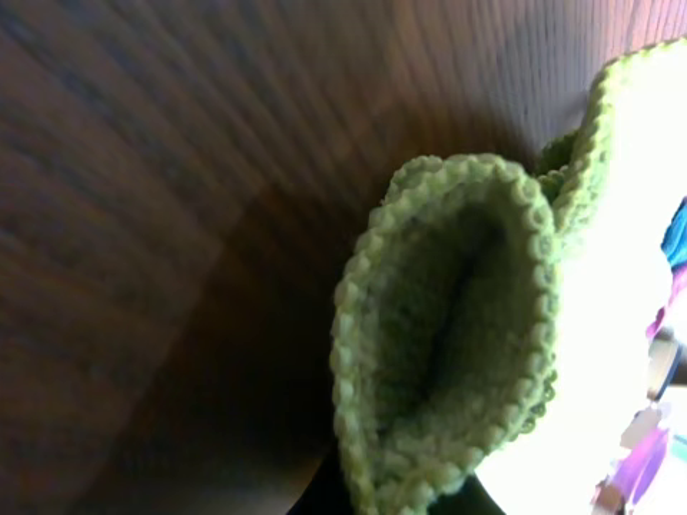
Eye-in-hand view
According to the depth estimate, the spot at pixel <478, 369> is 0.069 metres from the camera.
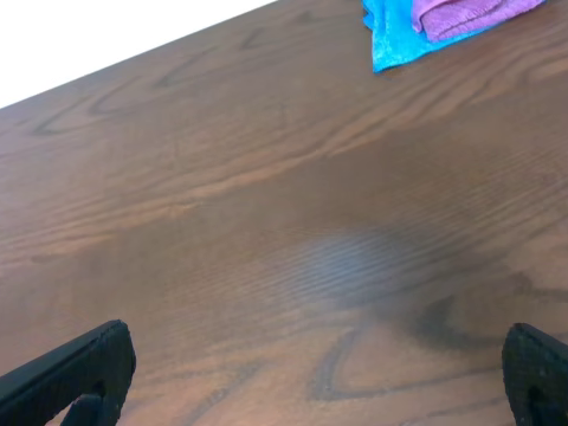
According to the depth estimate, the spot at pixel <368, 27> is 0.494 metres from the camera.
